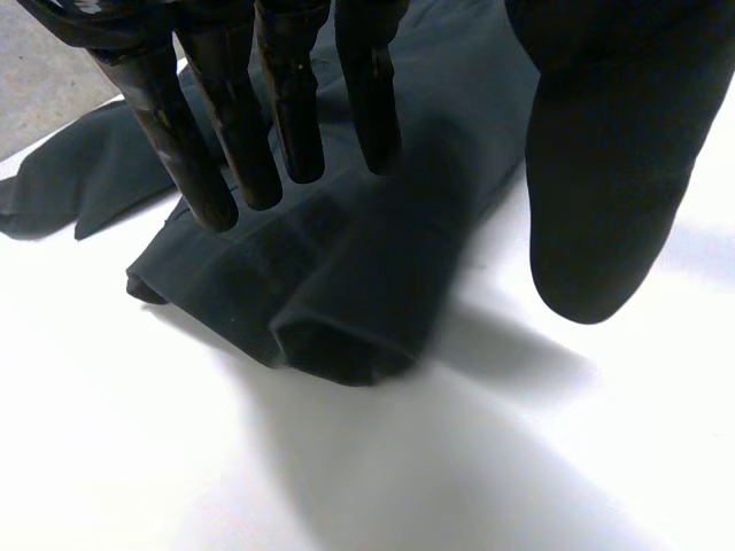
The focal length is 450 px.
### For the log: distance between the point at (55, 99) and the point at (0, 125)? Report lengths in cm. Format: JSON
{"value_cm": 7.4}

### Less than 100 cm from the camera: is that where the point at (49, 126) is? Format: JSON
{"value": true}

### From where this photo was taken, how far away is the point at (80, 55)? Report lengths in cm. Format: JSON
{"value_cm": 60.8}

